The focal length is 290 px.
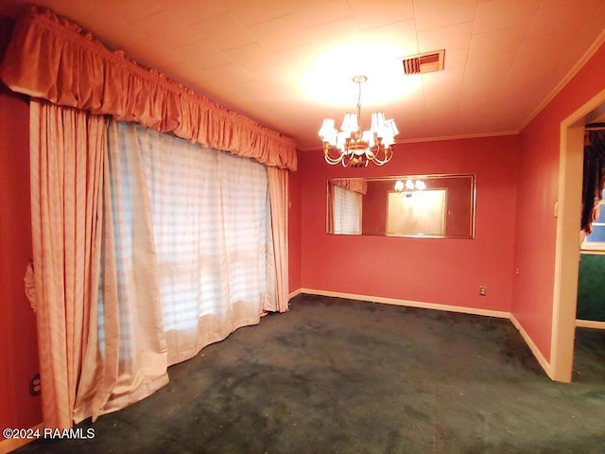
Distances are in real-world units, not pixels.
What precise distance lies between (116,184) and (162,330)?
3.95 feet

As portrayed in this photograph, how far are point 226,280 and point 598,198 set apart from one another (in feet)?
13.9

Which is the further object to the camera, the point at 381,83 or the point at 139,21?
the point at 381,83

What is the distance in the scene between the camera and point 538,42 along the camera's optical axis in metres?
1.82

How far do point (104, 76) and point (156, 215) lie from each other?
109 cm

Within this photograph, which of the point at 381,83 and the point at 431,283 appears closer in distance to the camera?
the point at 381,83

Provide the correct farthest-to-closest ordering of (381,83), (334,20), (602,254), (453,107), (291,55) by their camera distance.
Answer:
(602,254)
(453,107)
(381,83)
(291,55)
(334,20)

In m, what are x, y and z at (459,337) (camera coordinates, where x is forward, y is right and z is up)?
(3.27, 1.78, -1.24)

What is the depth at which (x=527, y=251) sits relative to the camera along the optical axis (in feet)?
10.6

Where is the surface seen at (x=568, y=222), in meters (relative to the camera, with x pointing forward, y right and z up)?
(2.30, 2.12, 0.03)

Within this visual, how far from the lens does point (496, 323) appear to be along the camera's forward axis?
3.69 m

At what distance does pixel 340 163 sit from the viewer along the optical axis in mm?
4652

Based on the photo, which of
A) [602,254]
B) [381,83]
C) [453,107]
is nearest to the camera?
[381,83]

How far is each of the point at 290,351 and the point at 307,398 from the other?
2.54ft

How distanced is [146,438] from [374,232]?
12.0ft

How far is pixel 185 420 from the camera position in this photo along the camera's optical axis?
75.7 inches

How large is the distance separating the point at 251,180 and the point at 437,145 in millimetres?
2677

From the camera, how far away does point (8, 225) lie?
163cm

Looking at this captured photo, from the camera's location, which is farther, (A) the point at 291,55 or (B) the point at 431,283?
(B) the point at 431,283

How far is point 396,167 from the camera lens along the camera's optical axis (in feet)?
14.3

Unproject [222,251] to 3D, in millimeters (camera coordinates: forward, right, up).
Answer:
(3154, -872, -263)

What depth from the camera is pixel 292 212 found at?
4.74 m

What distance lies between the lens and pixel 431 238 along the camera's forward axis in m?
4.19
